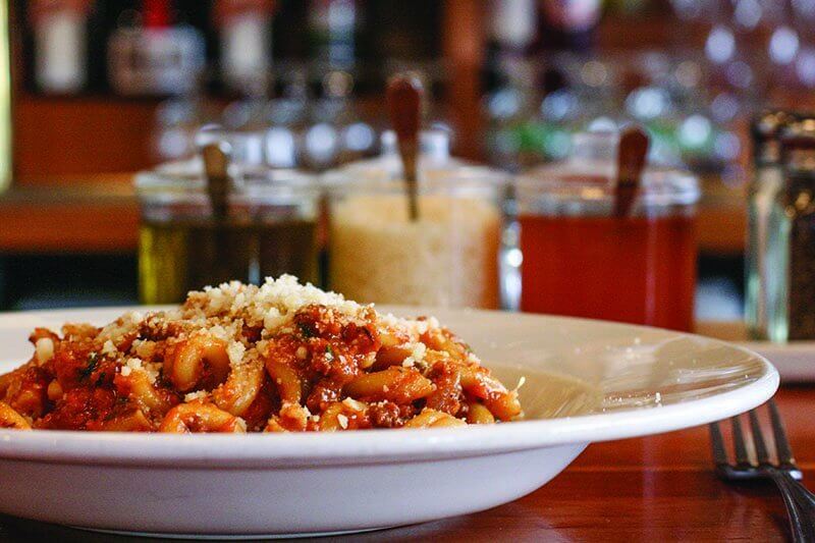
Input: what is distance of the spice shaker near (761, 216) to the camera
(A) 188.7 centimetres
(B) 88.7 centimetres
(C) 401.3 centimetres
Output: B
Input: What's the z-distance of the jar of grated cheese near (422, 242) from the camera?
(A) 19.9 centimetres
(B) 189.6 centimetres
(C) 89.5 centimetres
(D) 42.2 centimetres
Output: C
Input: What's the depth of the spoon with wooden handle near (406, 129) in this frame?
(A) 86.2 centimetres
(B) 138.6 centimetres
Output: A
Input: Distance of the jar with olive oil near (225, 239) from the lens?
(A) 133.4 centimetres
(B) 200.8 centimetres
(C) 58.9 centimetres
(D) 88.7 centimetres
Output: D
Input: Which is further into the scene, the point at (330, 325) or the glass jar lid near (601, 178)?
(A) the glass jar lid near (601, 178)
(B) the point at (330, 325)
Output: A
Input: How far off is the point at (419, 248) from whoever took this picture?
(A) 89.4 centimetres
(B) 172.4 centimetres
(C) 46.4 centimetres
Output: A
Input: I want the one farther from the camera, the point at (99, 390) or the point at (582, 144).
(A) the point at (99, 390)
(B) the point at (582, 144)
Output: B
